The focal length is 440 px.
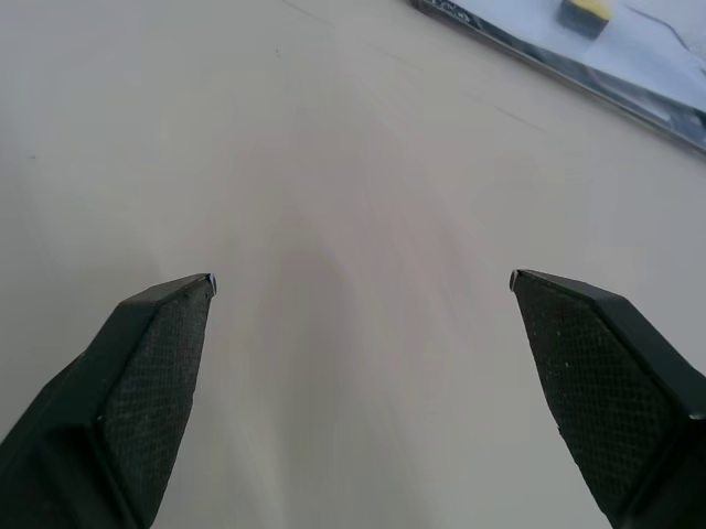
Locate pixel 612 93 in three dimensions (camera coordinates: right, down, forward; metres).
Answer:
(0.189, -0.122, 0.306)

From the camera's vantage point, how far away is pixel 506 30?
0.285 metres

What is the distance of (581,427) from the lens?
7.4 centimetres

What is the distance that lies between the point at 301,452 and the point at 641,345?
0.085 m

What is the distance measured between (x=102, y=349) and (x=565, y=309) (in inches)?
3.08

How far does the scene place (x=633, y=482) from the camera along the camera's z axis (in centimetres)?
6.3

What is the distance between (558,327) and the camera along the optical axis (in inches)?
3.23

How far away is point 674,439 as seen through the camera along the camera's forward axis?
0.185 feet

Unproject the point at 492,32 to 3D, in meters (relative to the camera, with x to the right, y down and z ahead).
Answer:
(0.093, -0.150, 0.277)

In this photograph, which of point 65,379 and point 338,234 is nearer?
point 65,379

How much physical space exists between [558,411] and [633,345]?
2.3 cm

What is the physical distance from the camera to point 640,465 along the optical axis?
62mm

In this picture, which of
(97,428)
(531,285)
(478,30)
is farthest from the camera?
(478,30)

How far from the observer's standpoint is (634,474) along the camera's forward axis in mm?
62

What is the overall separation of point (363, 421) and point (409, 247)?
2.93 inches

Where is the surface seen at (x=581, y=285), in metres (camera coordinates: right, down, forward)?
(0.045, 0.004, 0.083)

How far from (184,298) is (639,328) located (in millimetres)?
79

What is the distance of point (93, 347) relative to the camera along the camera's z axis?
6.4 cm

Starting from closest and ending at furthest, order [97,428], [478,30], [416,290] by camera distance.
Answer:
[97,428]
[416,290]
[478,30]

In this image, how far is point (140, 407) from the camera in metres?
0.065

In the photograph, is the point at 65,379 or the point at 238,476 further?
the point at 238,476
